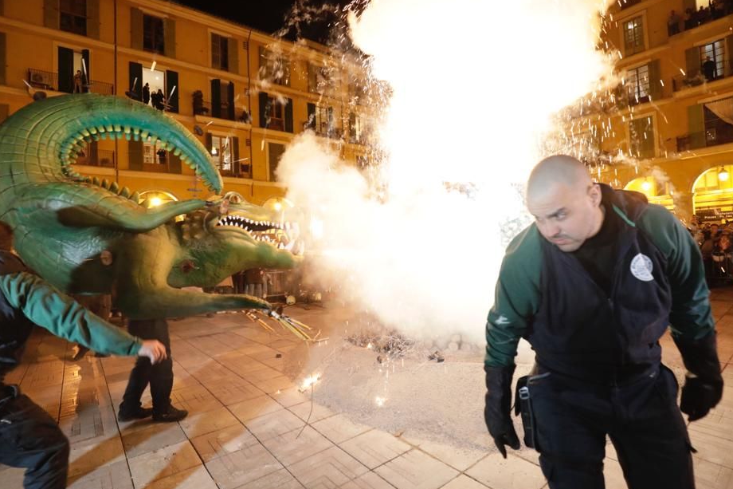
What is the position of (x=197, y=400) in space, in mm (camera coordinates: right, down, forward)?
(-2055, 1879, 4569)

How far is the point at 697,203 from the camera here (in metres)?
18.8

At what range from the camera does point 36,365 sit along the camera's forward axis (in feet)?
19.8

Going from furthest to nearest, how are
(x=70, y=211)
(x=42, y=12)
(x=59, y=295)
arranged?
(x=42, y=12) → (x=70, y=211) → (x=59, y=295)

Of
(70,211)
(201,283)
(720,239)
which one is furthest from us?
(720,239)

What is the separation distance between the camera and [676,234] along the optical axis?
6.03ft

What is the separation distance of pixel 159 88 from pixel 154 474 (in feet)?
77.1

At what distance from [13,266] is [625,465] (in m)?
3.49

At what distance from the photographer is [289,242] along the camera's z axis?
3.79m

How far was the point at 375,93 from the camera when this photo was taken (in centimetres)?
1324

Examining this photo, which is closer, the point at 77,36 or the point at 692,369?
the point at 692,369

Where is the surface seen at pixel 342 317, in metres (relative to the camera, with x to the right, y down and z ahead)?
(-0.57, 1.76, 9.03)

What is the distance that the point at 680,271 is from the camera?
1.81 m

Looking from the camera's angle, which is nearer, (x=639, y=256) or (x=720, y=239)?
(x=639, y=256)

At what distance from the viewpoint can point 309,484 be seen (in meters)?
2.90

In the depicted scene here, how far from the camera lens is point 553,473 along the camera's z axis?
1814 millimetres

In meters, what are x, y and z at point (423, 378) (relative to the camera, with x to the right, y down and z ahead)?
(0.65, 1.53, 4.32)

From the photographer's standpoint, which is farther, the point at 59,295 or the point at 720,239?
the point at 720,239

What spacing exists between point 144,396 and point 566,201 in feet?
17.5

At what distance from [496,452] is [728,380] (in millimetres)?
3391

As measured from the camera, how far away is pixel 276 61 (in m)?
26.1

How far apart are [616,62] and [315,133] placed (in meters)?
20.0

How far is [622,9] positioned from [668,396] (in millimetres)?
28606
